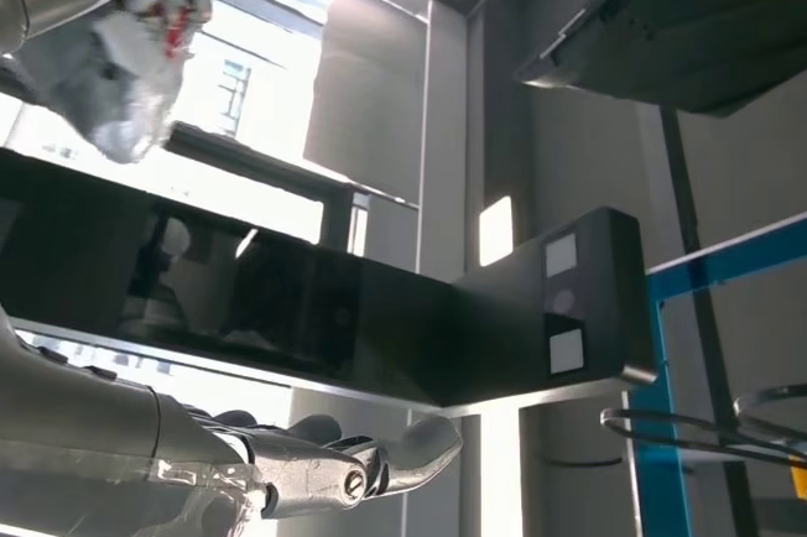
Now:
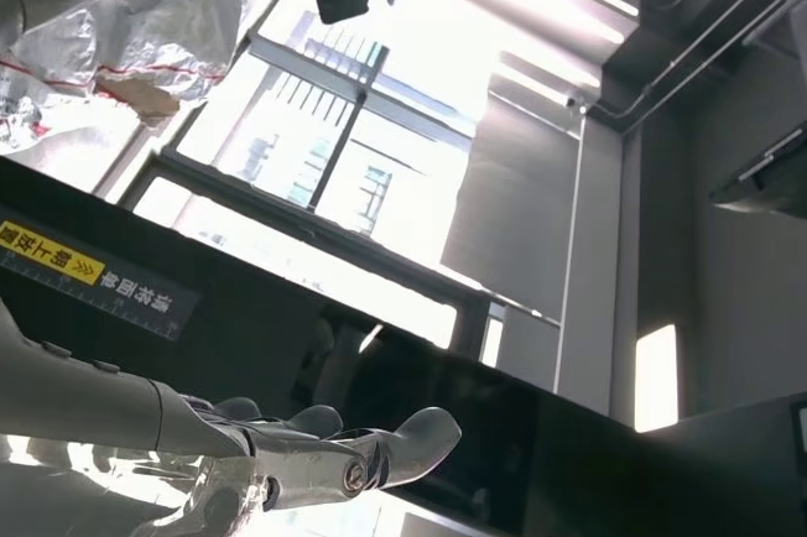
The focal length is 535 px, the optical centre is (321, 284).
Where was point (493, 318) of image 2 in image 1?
[358, 208]
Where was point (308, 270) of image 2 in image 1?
[177, 179]
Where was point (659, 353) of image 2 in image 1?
[497, 223]
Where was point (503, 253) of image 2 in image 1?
[362, 143]
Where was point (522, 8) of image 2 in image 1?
out of view
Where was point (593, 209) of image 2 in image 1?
[442, 94]
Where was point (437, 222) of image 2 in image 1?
[297, 116]
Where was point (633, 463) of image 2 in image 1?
[440, 309]
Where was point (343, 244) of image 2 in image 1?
[205, 148]
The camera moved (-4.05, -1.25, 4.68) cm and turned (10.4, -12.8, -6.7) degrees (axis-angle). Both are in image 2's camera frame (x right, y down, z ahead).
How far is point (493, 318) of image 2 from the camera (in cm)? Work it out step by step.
In image 1: (358, 208)
Lens distortion: small
With the camera's turn undone = (358, 208) rotated by (-10.4, 12.8, 6.7) degrees = (485, 317)
Disparity in x = 485 - 493 = -8 px, too small to triangulate
Estimated depth ≈ 323.2 cm
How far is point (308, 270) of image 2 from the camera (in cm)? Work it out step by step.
In image 1: (177, 179)
Lens distortion: small
With the camera's turn undone = (177, 179) rotated by (-10.4, 12.8, 6.7) degrees = (308, 271)
Disparity in y = 271 - 270 = 1 px, too small to triangulate
Estimated depth ≈ 302.2 cm
